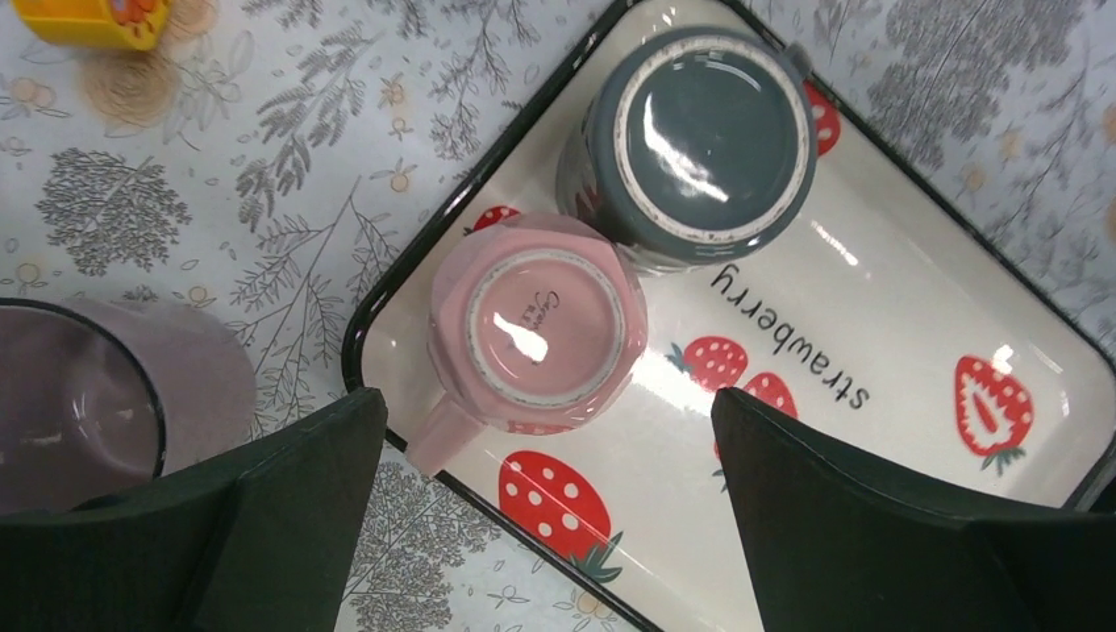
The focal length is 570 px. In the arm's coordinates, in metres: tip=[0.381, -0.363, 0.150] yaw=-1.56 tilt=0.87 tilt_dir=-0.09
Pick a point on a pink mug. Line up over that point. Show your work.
Pink mug: pixel (540, 323)
Spot straight below the gripper: (545, 384)
Offset right in the picture ≈ -0.001 m
Offset up in the picture ≈ 0.018 m
Picture right, in the arm's axes = (cos(yaw), sin(yaw)) = (cos(-1.56), sin(-1.56)) = (0.011, -1.000)
Picture up, in the arm's axes = (-sin(yaw), cos(yaw)) = (1.000, 0.011)
Move = offset right * picture right + offset up * picture up = -0.001 * (0.011, -1.000) + 0.018 * (1.000, 0.011) = (0.018, 0.001) m
Goal = tip + move = (0.381, -0.363) + (0.018, 0.001) = (0.399, -0.362) m
Distance to move = sqrt(0.018^2 + 0.001^2) = 0.018 m
Already lined up (within 0.02 m)? 0.018 < 0.02, so yes
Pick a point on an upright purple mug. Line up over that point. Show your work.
Upright purple mug: pixel (79, 408)
Spot straight below the gripper: (545, 384)
Offset right in the picture ≈ -0.181 m
Offset up in the picture ≈ -0.019 m
Picture right, in the arm's axes = (cos(yaw), sin(yaw)) = (cos(-1.56), sin(-1.56)) = (0.011, -1.000)
Picture up, in the arm's axes = (-sin(yaw), cos(yaw)) = (1.000, 0.011)
Move = offset right * picture right + offset up * picture up = -0.181 * (0.011, -1.000) + (-0.019) * (1.000, 0.011) = (-0.021, 0.181) m
Goal = tip + move = (0.381, -0.363) + (-0.021, 0.181) = (0.360, -0.182) m
Distance to move = sqrt((-0.021)^2 + 0.181^2) = 0.182 m
Already lined up (within 0.02 m)? 0.182 >= 0.02, so no
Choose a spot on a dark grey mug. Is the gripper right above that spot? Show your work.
Dark grey mug: pixel (703, 132)
Spot straight below the gripper: (545, 384)
Offset right in the picture ≈ 0.057 m
Offset up in the picture ≈ 0.084 m
Picture right, in the arm's axes = (cos(yaw), sin(yaw)) = (cos(-1.56), sin(-1.56)) = (0.011, -1.000)
Picture up, in the arm's axes = (-sin(yaw), cos(yaw)) = (1.000, 0.011)
Move = offset right * picture right + offset up * picture up = 0.057 * (0.011, -1.000) + 0.084 * (1.000, 0.011) = (0.085, -0.056) m
Goal = tip + move = (0.381, -0.363) + (0.085, -0.056) = (0.466, -0.419) m
Distance to move = sqrt(0.085^2 + (-0.056)^2) = 0.102 m
Lined up (within 0.02 m)? 0.102 >= 0.02, so no
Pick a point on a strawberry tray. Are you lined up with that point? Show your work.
Strawberry tray: pixel (908, 283)
Spot straight below the gripper: (545, 384)
Offset right in the picture ≈ 0.205 m
Offset up in the picture ≈ 0.039 m
Picture right, in the arm's axes = (cos(yaw), sin(yaw)) = (cos(-1.56), sin(-1.56)) = (0.011, -1.000)
Picture up, in the arm's axes = (-sin(yaw), cos(yaw)) = (1.000, 0.011)
Move = offset right * picture right + offset up * picture up = 0.205 * (0.011, -1.000) + 0.039 * (1.000, 0.011) = (0.041, -0.205) m
Goal = tip + move = (0.381, -0.363) + (0.041, -0.205) = (0.422, -0.568) m
Distance to move = sqrt(0.041^2 + (-0.205)^2) = 0.209 m
Lined up (within 0.02 m)? 0.209 >= 0.02, so no
